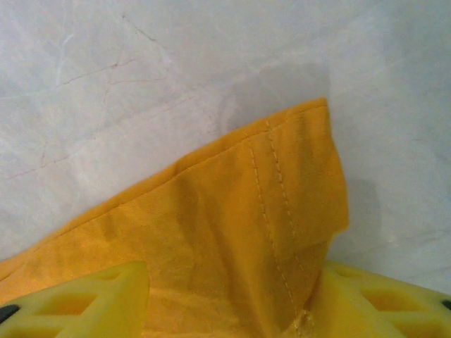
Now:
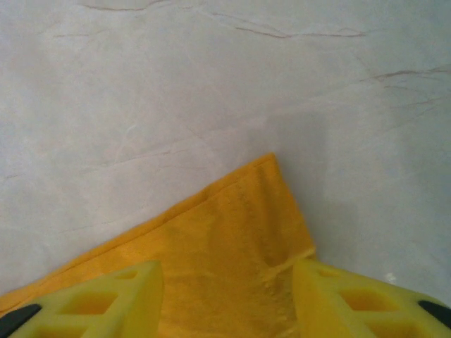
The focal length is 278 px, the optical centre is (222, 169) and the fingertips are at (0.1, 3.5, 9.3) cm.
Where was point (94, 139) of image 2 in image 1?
[27, 59]
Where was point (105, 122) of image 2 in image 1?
[36, 35]
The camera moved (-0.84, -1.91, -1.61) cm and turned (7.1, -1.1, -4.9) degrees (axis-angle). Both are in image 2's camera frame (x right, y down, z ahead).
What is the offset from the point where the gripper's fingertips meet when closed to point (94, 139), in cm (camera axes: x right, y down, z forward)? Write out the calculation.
In image 1: (27, 59)
Lens distortion: small
Without the rotation = (27, 59) rotated by (-7.1, 1.1, 4.9) degrees = (51, 83)
Parallax in y = 83 - 139 = -56 px
Pixels from centre = 83 - 169 = -86 px
Depth = (focal length · move down - pixels from centre · move ahead) / parallax = (278 · (-1.91) - (-86) · (-1.61)) / (-56) = (-530.98 - 138.46) / (-56) = -669.44 / (-56) = 12.0 cm
Right of the camera = (x - centre x) · depth / focal length = (94 - 222) · 12.0 / 278 = -5.5 cm
Down from the camera = (y - centre y) · depth / focal length = (139 - 169) · 12.0 / 278 = -1.3 cm
Offset = (right, down, depth) - fingertips = (-5.5, -1.3, 12.0) - (0.1, 3.5, 9.3) = (-5.6, -4.8, 2.7) cm
Would closing now pinch that exact spot? no
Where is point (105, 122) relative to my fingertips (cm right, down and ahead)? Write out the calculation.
In image 1: (36, 35)
Lens distortion: small
Without the rotation = (36, 35) rotated by (-7.1, 1.1, 4.9) degrees = (63, 63)
Parallax in y = 63 - 122 = -59 px
Pixels from centre = 63 - 169 = -106 px
Depth = (focal length · move down - pixels from centre · move ahead) / parallax = (278 · (-1.91) - (-106) · (-1.61)) / (-59) = (-530.98 - 170.66) / (-59) = -701.64 / (-59) = 11.9 cm
Right of the camera = (x - centre x) · depth / focal length = (105 - 222) · 11.9 / 278 = -5.0 cm
Down from the camera = (y - centre y) · depth / focal length = (122 - 169) · 11.9 / 278 = -2.0 cm
Offset = (right, down, depth) - fingertips = (-5.0, -2.0, 11.9) - (0.1, 3.5, 9.3) = (-5.1, -5.5, 2.6) cm
Would closing now pinch that exact spot? no
